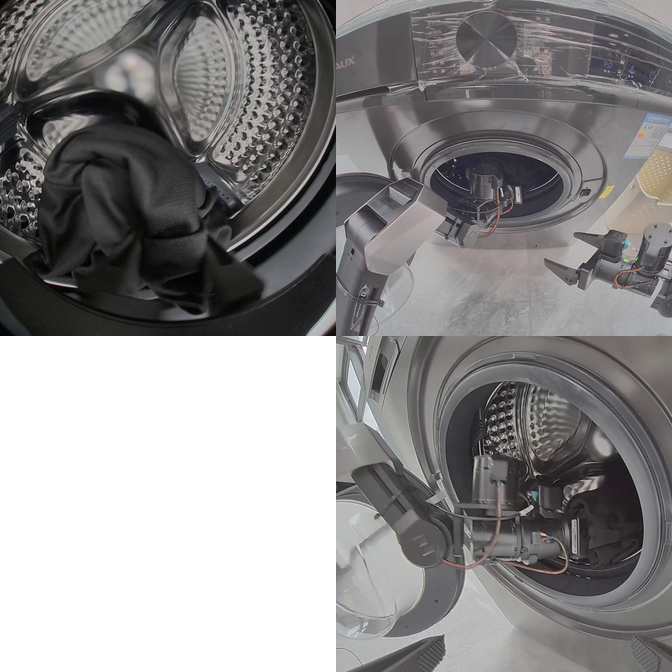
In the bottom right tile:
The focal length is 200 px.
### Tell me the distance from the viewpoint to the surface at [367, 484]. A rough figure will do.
Roughly 21 cm from the viewpoint.

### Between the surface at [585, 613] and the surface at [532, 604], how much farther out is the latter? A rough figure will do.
Around 11 cm, I think.

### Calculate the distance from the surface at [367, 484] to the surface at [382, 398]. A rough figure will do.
The distance is about 25 cm.

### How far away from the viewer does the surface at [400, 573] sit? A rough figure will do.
Around 33 cm.

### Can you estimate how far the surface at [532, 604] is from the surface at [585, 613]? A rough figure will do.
Roughly 13 cm in a straight line.

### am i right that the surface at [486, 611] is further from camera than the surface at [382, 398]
yes

